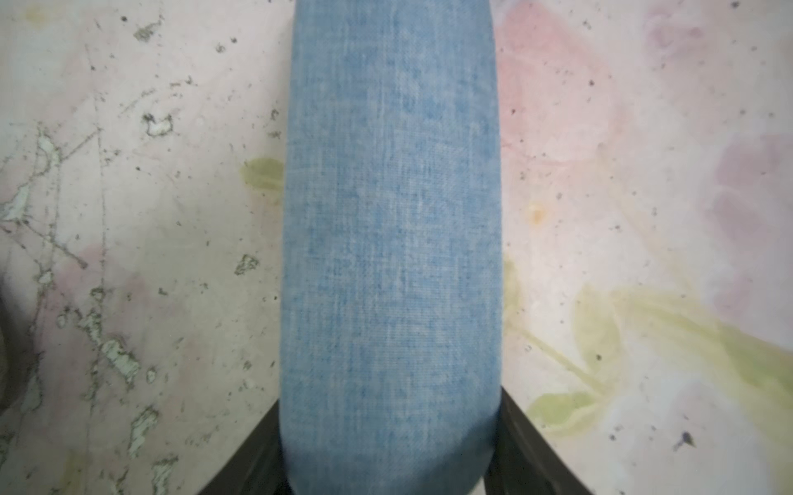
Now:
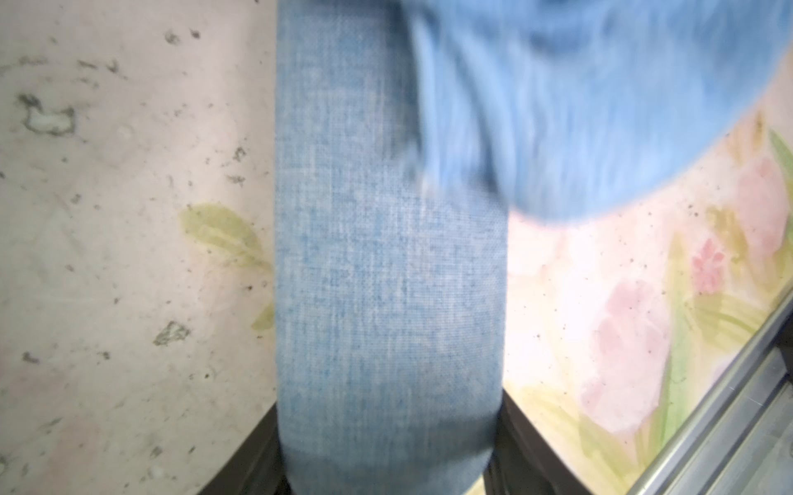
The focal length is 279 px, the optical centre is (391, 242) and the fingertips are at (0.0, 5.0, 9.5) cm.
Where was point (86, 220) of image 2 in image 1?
[184, 187]
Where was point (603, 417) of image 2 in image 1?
[761, 326]
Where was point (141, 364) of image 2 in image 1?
[229, 291]
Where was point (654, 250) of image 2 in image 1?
[778, 92]
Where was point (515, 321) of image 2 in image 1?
[578, 213]
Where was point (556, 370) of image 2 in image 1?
[658, 267]
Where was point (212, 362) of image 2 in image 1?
[277, 286]
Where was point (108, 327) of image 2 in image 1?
[204, 264]
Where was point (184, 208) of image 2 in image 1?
[242, 165]
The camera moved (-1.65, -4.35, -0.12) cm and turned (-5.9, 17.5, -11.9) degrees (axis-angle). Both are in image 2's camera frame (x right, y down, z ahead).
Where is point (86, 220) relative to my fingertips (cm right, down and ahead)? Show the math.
Same point in image 1: (184, 187)
Lens distortion: small
With the camera's turn undone = (184, 187) rotated by (5.9, -17.5, 11.9) degrees = (21, 59)
Shift in y = 59 - 220 = -161 px
Pixels from centre = 59 - 242 = -183 px
Depth = (focal length · move down - pixels from centre · move ahead) / shift = (279 · (-4.35) - (-183) · (-0.12)) / (-161) = (-1213.65 - 21.96) / (-161) = -1235.61 / (-161) = 7.7 cm
Right of the camera = (x - centre x) · depth / focal length = (86 - 391) · 7.7 / 279 = -8.4 cm
Down from the camera = (y - centre y) · depth / focal length = (220 - 242) · 7.7 / 279 = -0.6 cm
Offset = (right, down, depth) - fingertips = (-8.4, -0.6, 7.7) - (0.0, 5.0, 9.5) = (-8.4, -5.6, -1.8) cm
Between the fingers? no
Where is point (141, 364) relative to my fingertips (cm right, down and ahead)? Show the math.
Same point in image 1: (229, 291)
Lens distortion: small
With the camera's turn undone = (229, 291) rotated by (5.9, -17.5, 11.9) degrees = (81, 217)
Shift in y = 217 - 364 = -147 px
Pixels from centre = 217 - 242 = -25 px
Depth = (focal length · move down - pixels from centre · move ahead) / shift = (279 · (-4.35) - (-25) · (-0.12)) / (-147) = (-1213.65 - 3) / (-147) = -1216.65 / (-147) = 8.3 cm
Right of the camera ≈ -7.5 cm
Down from the camera ≈ 3.4 cm
Offset = (right, down, depth) - fingertips = (-7.5, 3.4, 8.3) - (0.0, 5.0, 9.5) = (-7.5, -1.6, -1.2) cm
Between the fingers? no
